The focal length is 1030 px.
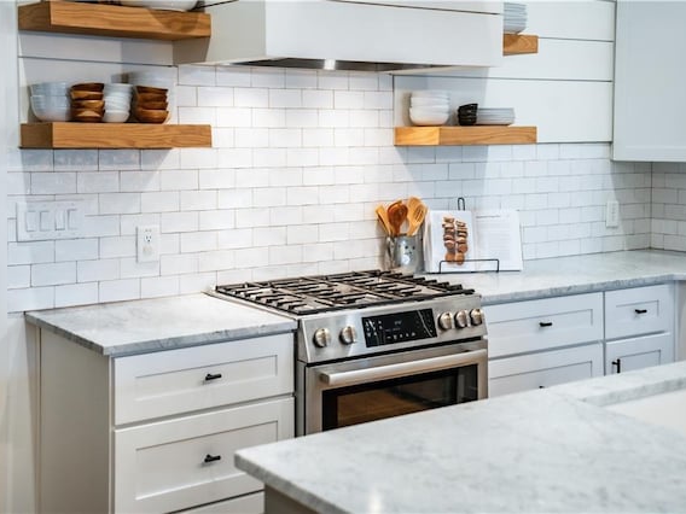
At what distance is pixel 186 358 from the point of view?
9.97 feet

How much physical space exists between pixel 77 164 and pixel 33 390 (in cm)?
77

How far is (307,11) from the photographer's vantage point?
3337 mm

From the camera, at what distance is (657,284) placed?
14.1 ft

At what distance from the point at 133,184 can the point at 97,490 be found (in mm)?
1093

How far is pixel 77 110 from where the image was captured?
10.6 ft

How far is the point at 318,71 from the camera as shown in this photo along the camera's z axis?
3.98m

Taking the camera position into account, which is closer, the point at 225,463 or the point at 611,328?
the point at 225,463

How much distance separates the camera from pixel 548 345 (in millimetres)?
4010

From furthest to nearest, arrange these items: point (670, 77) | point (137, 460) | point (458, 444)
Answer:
1. point (670, 77)
2. point (137, 460)
3. point (458, 444)

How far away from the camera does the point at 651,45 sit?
4.72 metres

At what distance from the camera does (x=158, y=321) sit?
324cm

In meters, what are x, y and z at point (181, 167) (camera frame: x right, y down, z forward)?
(-0.58, -0.32, 3.69)

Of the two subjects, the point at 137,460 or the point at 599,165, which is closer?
the point at 137,460

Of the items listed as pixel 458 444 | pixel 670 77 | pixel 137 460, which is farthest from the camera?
pixel 670 77

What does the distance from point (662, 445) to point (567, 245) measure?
3.18 m

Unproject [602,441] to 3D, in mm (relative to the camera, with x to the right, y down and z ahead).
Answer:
(452, 321, 1801)

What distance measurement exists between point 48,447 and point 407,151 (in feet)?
6.12

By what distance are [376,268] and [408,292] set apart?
63cm

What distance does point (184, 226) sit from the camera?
12.2ft

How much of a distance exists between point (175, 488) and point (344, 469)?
4.96 feet

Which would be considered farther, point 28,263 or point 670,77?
point 670,77

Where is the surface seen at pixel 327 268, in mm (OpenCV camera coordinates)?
(-60, 46, 4117)
